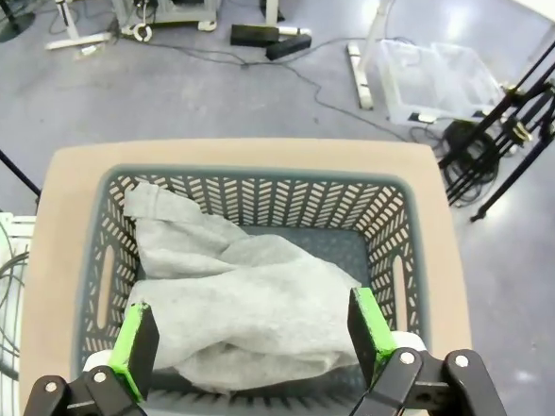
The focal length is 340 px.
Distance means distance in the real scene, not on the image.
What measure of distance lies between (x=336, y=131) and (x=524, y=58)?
6.710 feet

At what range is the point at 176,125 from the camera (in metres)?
1.543

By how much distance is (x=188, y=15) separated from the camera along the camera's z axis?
5.666ft

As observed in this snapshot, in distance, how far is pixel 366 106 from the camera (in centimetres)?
169.1

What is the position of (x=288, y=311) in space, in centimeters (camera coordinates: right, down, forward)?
(0.9, 8.1, 26.0)

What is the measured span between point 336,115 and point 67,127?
1370 mm

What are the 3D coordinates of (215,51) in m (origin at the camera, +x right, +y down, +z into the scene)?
(-0.342, -0.884, 1.781)

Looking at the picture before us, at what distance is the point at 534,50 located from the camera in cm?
220.2

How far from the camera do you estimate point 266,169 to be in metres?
0.319

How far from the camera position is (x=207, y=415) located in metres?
0.231

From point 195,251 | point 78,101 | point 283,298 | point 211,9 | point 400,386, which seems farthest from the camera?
point 211,9

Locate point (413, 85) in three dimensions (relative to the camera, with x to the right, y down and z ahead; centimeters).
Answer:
(78.6, -71.3, 179.9)

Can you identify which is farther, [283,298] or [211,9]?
[211,9]

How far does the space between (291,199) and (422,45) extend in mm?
2191

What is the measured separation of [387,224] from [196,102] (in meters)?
1.456

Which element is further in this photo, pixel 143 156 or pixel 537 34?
pixel 537 34

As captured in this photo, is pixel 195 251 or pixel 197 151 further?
pixel 197 151

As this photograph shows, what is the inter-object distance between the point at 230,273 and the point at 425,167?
1.132 feet

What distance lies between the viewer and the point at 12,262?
0.492 metres

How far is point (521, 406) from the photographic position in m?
1.088

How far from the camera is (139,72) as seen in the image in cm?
168.0

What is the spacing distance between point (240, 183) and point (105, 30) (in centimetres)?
213.0

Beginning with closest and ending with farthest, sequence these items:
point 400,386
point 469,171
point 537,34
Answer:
point 400,386
point 469,171
point 537,34
